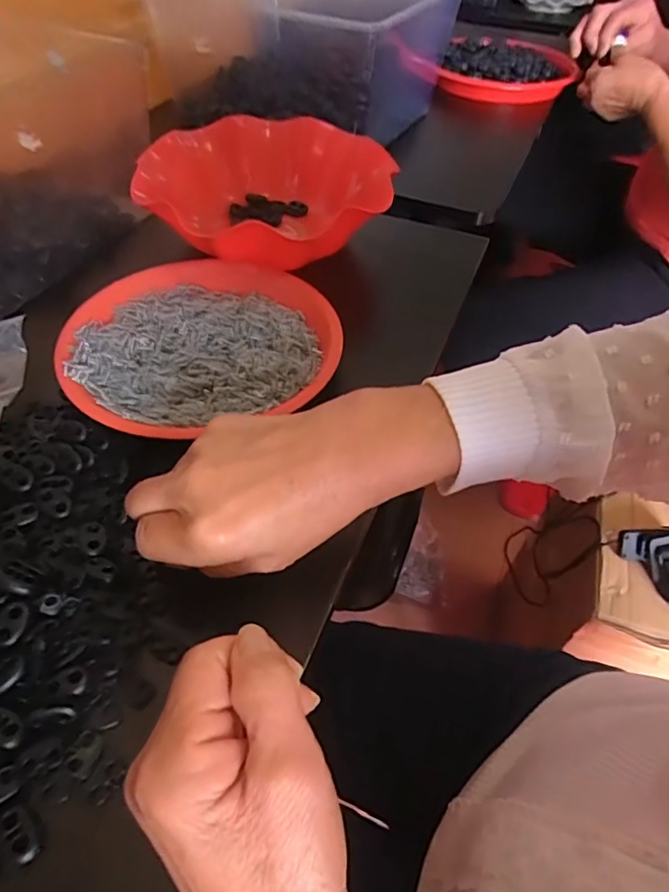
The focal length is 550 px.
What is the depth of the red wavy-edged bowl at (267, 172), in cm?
51.4
